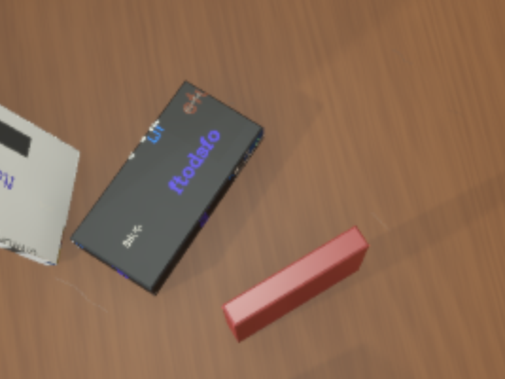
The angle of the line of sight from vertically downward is 17°.
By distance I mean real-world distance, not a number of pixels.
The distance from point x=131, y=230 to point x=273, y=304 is 0.068 m.
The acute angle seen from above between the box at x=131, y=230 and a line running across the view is 57°.
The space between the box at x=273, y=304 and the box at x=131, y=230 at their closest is 0.029 m.
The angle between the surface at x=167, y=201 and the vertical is 90°.
